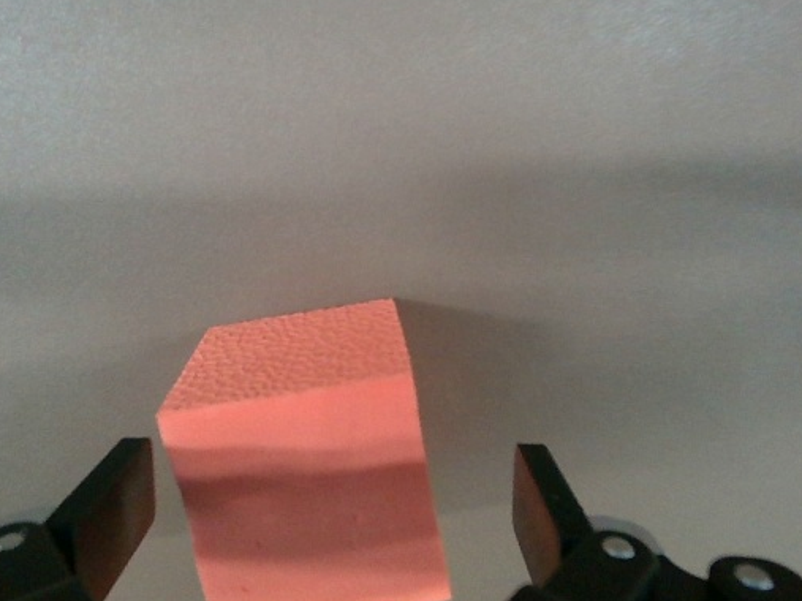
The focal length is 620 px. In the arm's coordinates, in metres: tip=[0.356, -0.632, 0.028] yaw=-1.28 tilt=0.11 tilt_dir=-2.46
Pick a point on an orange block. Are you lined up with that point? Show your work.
Orange block: at (307, 464)
Where the gripper would land: (335, 474)
Gap right in the image ≈ -0.005 m
Gap up in the image ≈ 0.018 m
Image right, in the arm's axes = (cos(yaw), sin(yaw)) = (cos(-1.28), sin(-1.28)) = (0.287, -0.958)
Image up, in the arm's axes = (-sin(yaw), cos(yaw)) = (0.958, 0.287)
Move = gap right × image right + gap up × image up = -0.005 × (0.287, -0.958) + 0.018 × (0.958, 0.287) = (0.016, 0.010) m
Goal = tip + move = (0.356, -0.632) + (0.016, 0.010) = (0.372, -0.622) m
Length of the move = √(0.016² + 0.010²) = 0.019 m
Lined up (within 0.02 m)? 0.019 < 0.02, so yes
